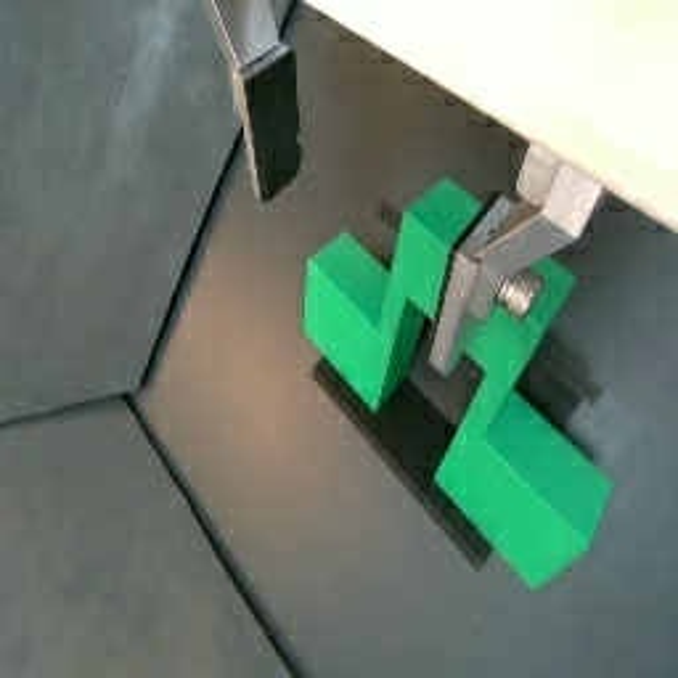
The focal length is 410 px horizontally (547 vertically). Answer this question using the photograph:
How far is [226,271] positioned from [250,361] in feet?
0.191

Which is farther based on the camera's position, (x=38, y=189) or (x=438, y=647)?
(x=38, y=189)

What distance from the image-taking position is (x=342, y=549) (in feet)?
0.907

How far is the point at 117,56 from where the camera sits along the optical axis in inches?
11.29

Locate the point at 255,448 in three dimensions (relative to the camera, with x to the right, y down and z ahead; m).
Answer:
(-0.057, 0.063, 0.312)

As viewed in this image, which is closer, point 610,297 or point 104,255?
point 610,297

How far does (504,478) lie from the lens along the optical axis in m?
0.179

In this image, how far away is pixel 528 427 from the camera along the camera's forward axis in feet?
0.611

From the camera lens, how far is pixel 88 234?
319 millimetres

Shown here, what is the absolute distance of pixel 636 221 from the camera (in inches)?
8.03

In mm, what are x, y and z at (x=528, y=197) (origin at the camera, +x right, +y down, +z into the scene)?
(48, -26, 100)

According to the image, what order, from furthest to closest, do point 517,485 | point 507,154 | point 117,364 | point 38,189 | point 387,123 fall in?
point 117,364, point 38,189, point 387,123, point 507,154, point 517,485

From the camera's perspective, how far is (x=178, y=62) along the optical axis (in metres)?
0.293

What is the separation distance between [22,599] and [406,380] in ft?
0.981

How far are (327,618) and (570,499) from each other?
0.582 ft

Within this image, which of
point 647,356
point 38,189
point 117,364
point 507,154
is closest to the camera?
point 647,356

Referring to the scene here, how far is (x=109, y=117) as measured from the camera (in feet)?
0.975

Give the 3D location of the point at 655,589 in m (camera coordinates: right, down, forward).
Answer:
(0.157, 0.091, 0.199)

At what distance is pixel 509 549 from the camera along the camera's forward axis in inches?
7.70

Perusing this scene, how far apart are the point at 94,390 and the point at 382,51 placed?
1.017 feet

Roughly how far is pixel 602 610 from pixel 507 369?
0.130m

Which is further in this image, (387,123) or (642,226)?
(387,123)

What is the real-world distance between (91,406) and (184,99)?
8.58 inches
